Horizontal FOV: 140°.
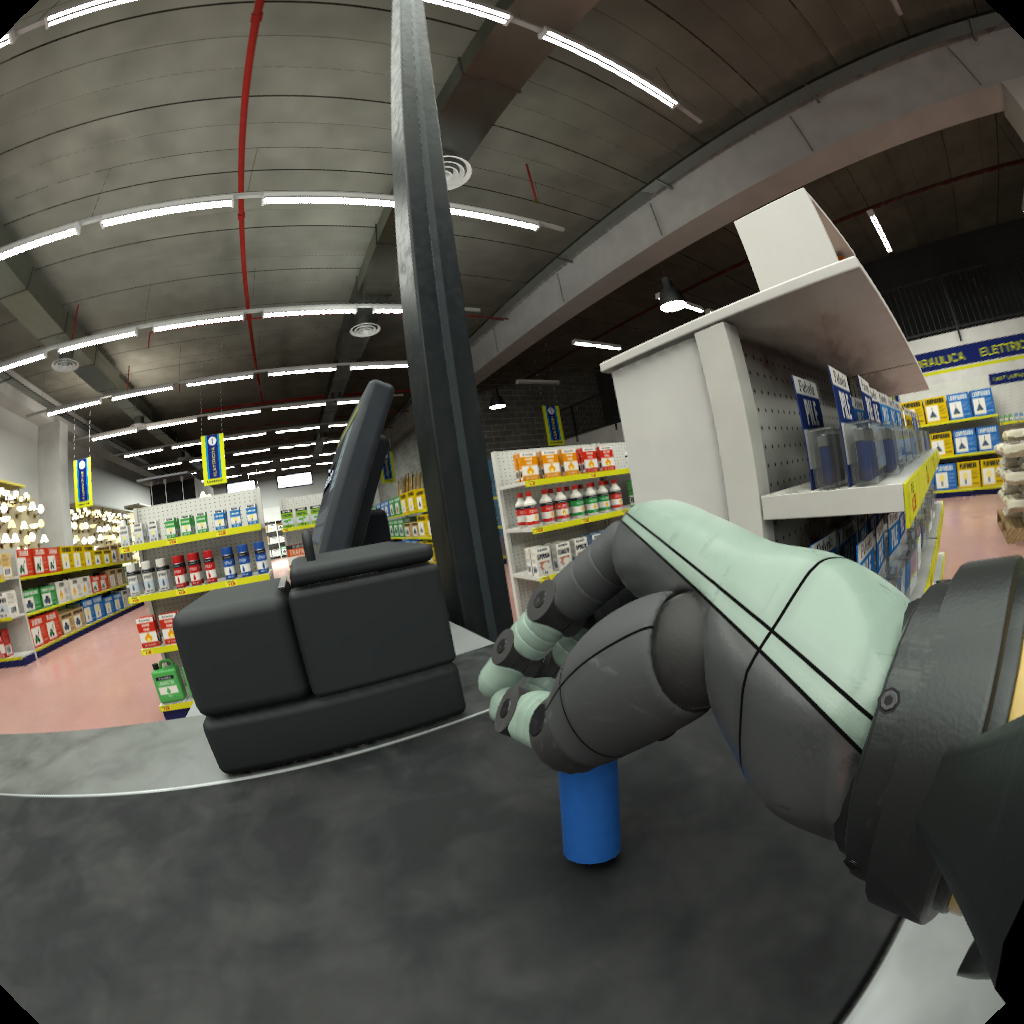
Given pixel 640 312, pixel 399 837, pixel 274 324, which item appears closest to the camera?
pixel 399 837

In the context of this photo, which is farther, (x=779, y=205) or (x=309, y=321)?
(x=309, y=321)

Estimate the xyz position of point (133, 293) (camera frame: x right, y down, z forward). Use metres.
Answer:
(-6.374, -3.680, 4.317)

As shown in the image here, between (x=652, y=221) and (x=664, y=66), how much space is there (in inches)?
106.20

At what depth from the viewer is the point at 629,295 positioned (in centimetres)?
902.1

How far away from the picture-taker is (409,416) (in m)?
16.162

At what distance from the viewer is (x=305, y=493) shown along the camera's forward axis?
22.226 metres

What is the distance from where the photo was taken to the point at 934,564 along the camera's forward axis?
470 mm

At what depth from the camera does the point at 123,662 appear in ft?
9.860

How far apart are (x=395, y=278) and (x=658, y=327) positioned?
332.92 inches

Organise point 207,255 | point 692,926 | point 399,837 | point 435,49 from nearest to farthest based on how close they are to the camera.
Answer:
point 692,926 < point 399,837 < point 435,49 < point 207,255

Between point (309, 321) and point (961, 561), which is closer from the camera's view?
point (961, 561)

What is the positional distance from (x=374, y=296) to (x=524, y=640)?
7746mm

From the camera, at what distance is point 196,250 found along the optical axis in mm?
4176

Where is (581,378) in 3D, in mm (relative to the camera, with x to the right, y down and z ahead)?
(2689, -5165, 15553)

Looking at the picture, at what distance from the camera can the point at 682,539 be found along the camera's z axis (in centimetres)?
10.4

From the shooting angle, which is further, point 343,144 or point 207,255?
point 207,255

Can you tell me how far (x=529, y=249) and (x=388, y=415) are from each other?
1210.6cm

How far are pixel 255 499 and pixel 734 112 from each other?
684.9 cm

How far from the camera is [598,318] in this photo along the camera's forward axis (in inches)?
407.44

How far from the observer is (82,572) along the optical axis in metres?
5.139

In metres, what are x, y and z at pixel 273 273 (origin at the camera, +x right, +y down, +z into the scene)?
(-4.076, -4.076, 5.566)

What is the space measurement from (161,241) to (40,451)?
749.2cm
